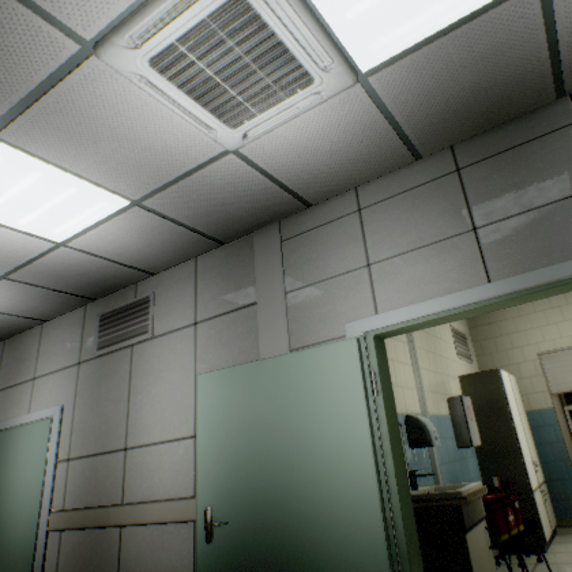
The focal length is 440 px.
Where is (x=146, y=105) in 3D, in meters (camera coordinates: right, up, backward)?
(-0.80, 1.06, -2.59)

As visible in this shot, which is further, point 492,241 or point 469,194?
point 469,194

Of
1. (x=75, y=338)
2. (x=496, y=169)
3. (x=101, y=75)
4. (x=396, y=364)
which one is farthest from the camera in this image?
(x=75, y=338)

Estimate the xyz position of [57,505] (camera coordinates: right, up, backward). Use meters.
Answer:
(-2.26, -2.20, -4.78)

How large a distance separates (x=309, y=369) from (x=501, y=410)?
3.63 m

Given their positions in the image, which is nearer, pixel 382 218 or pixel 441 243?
pixel 441 243

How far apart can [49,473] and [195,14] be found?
4.82 metres

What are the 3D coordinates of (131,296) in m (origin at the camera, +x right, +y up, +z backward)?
(-1.66, -0.10, -5.00)

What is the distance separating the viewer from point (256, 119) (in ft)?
8.70

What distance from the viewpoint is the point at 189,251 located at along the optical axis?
171 inches

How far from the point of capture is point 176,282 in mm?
4597

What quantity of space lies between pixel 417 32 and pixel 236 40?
3.09ft

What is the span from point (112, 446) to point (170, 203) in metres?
2.52

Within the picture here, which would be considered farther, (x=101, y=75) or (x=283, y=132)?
(x=283, y=132)

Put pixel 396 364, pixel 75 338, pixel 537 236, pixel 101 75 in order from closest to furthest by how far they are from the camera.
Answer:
pixel 101 75 → pixel 537 236 → pixel 396 364 → pixel 75 338

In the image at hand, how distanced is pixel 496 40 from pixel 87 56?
2167 mm

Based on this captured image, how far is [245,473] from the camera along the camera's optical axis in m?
3.23

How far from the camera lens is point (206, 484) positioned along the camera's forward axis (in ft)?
11.1

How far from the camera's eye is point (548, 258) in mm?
2500

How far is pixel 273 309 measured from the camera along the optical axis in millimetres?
3690

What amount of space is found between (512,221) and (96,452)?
438 cm

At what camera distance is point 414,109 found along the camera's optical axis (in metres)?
2.70

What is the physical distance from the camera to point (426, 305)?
2869 mm
